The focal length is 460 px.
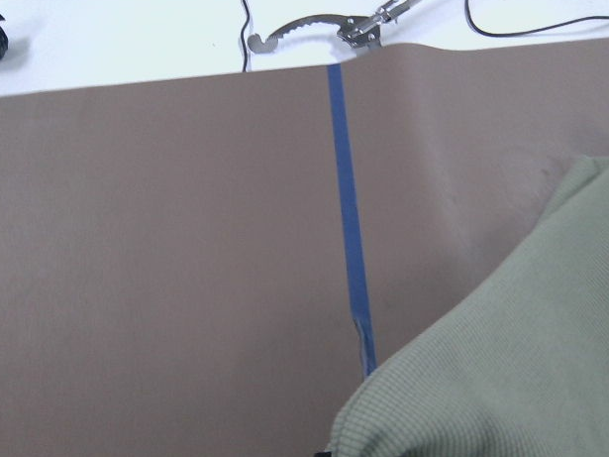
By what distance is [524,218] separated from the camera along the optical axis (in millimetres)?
274

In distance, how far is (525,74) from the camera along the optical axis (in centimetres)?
32.6

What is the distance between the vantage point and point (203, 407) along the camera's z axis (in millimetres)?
239

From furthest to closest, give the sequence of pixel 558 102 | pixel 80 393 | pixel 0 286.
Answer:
1. pixel 558 102
2. pixel 0 286
3. pixel 80 393

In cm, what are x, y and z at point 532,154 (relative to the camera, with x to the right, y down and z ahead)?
(14.6, -4.8, 29.3)

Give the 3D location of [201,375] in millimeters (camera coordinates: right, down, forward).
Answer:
(-55, 78, 246)

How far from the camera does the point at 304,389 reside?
23.9 cm

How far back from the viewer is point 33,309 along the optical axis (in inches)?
10.63

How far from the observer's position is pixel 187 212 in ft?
0.953

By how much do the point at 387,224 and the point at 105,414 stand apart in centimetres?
18.8

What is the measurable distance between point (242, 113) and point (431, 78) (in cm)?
13.6

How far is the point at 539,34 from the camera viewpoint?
47.7 centimetres

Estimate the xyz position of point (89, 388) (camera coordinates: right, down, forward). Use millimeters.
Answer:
(-116, 86, 248)

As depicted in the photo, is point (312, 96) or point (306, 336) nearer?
point (306, 336)

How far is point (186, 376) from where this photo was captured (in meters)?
0.247

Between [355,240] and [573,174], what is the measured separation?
0.142 meters

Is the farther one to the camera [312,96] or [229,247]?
[312,96]

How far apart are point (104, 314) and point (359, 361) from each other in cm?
14.7

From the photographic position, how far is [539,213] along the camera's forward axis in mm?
275

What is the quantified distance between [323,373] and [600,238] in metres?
0.161

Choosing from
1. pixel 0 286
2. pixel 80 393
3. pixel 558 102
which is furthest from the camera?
pixel 558 102

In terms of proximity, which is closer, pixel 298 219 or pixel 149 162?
pixel 298 219

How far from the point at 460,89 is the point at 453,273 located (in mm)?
139
